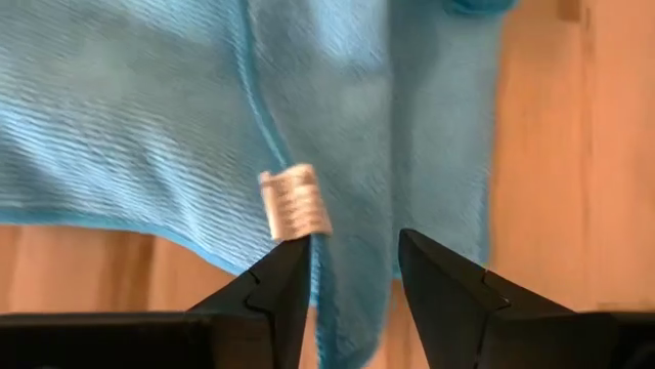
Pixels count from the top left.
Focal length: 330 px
**Question:** Dragging the towel located at (146, 82) to the left in the image: away from the centre or toward the centre?
**Answer:** Away from the centre.

**Question:** If this photo were cut into a left photo and a right photo, which one, left or right, would the towel located at (146, 82) mostly fit into?
**Answer:** Left.

